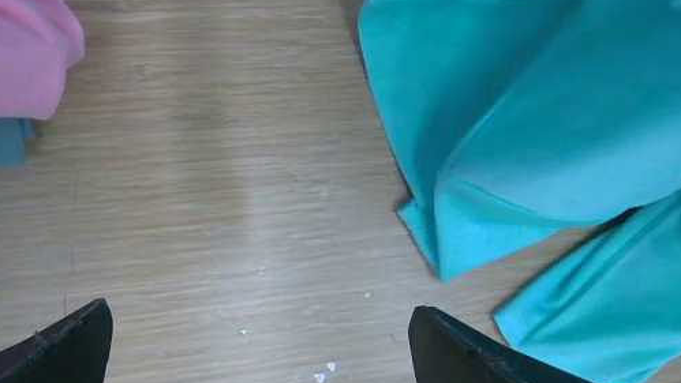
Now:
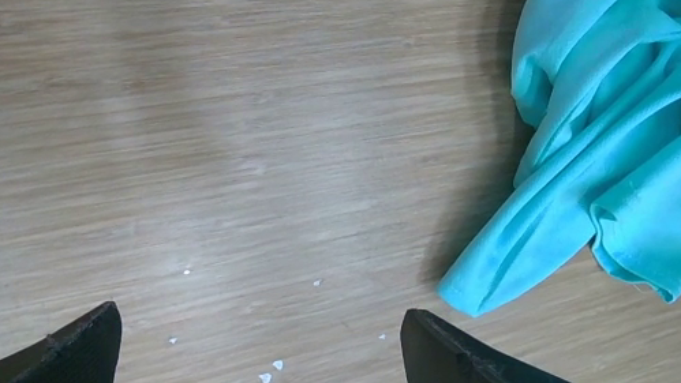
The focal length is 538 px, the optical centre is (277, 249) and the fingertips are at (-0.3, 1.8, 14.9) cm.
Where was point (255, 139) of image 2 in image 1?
[323, 168]
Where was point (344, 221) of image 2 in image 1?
[394, 242]
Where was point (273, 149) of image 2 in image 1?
[337, 177]
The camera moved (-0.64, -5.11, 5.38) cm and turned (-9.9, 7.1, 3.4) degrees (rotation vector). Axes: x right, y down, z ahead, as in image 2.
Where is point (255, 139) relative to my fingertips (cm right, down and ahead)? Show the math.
Same point in image 1: (323, 168)
Lens distortion: small
With the camera's turn undone = (323, 168) rotated by (9.9, -7.1, -3.4) degrees = (249, 69)
Shift in y = 69 − 139 = -70 px
Pixels from centre = 69 − 249 = -180 px
Depth = (focal length × move down − pixels from centre × move ahead) ÷ shift = (538 × (-5.11) − (-180) × 5.38) ÷ (-70) = (-2749.18 − (-968.4)) ÷ (-70) = -1780.78 ÷ (-70) = 25.4 cm
Right of the camera = (x − centre x) × depth ÷ focal length = (255 − 277) × 25.4 ÷ 538 = -1.0 cm
Down from the camera = (y − centre y) × depth ÷ focal length = (139 − 249) × 25.4 ÷ 538 = -5.2 cm
From the fingertips = (right, down, depth) − fingertips = (-1.0, -5.2, 25.4) − (-0.3, 1.8, 14.9) = (-0.7, -7.0, 10.5) cm
Between the fingers? no
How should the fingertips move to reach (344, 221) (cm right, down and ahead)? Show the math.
Same point in image 1: (394, 242)
Lens distortion: small
With the camera's turn undone = (394, 242) rotated by (9.9, -7.1, -3.4) degrees = (324, 144)
Shift in y = 144 − 221 = -77 px
Pixels from centre = 144 − 249 = -105 px
Depth = (focal length × move down − pixels from centre × move ahead) ÷ shift = (538 × (-5.11) − (-105) × 5.38) ÷ (-77) = (-2749.18 − (-564.9)) ÷ (-77) = -2184.28 ÷ (-77) = 28.4 cm
Right of the camera = (x − centre x) × depth ÷ focal length = (344 − 277) × 28.4 ÷ 538 = 3.5 cm
Down from the camera = (y − centre y) × depth ÷ focal length = (221 − 249) × 28.4 ÷ 538 = -1.5 cm
From the fingertips = (right, down, depth) − fingertips = (3.5, -1.5, 28.4) − (-0.3, 1.8, 14.9) = (3.8, -3.3, 13.5) cm
Between the fingers? no
